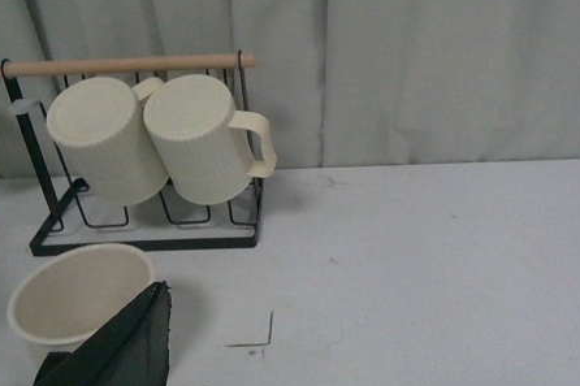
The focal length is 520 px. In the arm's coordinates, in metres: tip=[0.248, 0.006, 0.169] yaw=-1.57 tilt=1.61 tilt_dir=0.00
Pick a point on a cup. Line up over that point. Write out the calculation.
Cup: at (61, 304)
Going straight down, the gripper lands: below the picture
Gap right in the picture ~ -0.205 m
Gap up in the picture ~ 0.215 m
Picture right, in the arm's axes = (cos(yaw), sin(yaw)) = (cos(-1.57), sin(-1.57)) = (0.001, -1.000)
Picture up, in the arm's axes = (-sin(yaw), cos(yaw)) = (1.000, 0.001)
Move = gap right * picture right + gap up * picture up = -0.205 * (0.001, -1.000) + 0.215 * (1.000, 0.001) = (0.215, 0.205) m
New position = tip + move = (0.248, 0.006) + (0.215, 0.205) = (0.463, 0.211) m
Distance to move = sqrt(0.215**2 + 0.205**2) = 0.297 m
Lined up to begin with (within 0.02 m)? 0.297 >= 0.02, so no
